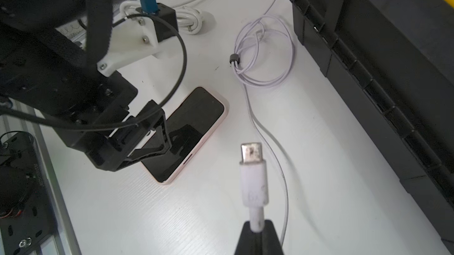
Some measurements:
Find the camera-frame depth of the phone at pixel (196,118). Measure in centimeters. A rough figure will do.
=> 36 centimeters
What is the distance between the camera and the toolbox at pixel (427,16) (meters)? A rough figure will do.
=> 0.16 meters
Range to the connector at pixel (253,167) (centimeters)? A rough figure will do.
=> 8 centimeters
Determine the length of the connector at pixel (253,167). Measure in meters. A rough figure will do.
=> 0.03 meters
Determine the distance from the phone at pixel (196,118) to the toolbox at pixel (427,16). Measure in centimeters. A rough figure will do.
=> 31 centimeters
